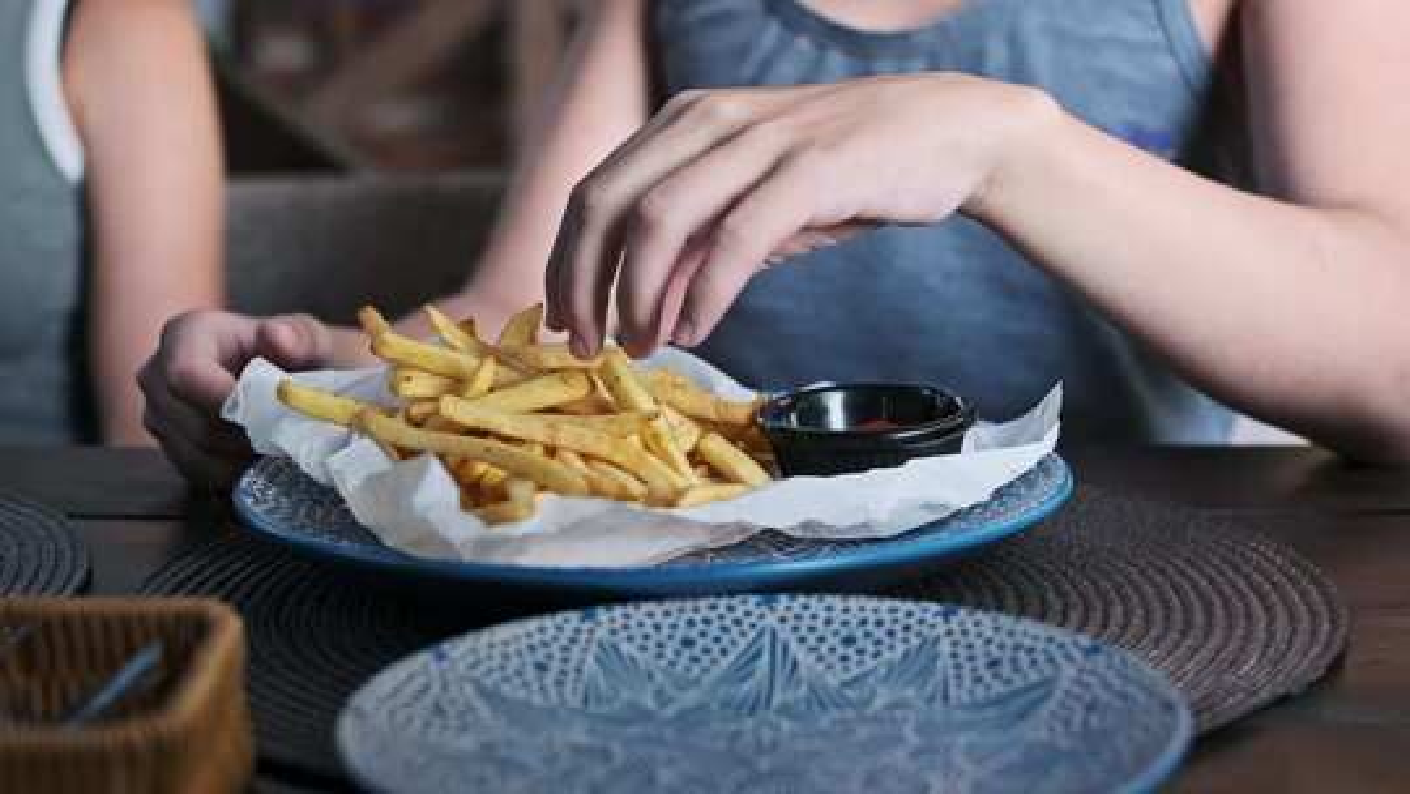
Prompt: Which of the two, the black ramekin or the blue ceramic plate seen at (698, 573), is bigger when measured along its longest axis? Reply in plain English.
Response: The bigger one is the blue ceramic plate.

Prompt: What's the span of the pile of french fries along its longest direction? Reply in plain English.
Response: I'd say 164 millimetres.

Prompt: The woven placemat seen at (1043, 573) — how long is it? Reply in plain English.
Response: Looks like 374 millimetres.

Prompt: Can you tell how far the pile of french fries is from the camera? Reply in plain English.
Response: Maybe 1001 millimetres.

